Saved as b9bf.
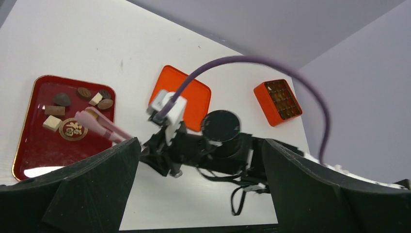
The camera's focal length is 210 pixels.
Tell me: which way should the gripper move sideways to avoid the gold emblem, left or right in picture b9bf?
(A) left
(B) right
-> B
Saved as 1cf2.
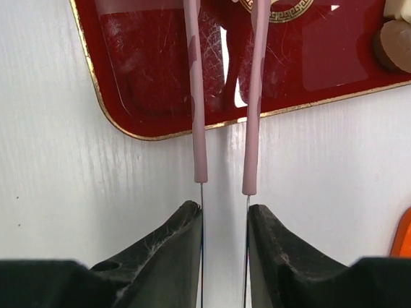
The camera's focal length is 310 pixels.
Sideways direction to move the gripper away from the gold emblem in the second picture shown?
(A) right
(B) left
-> B
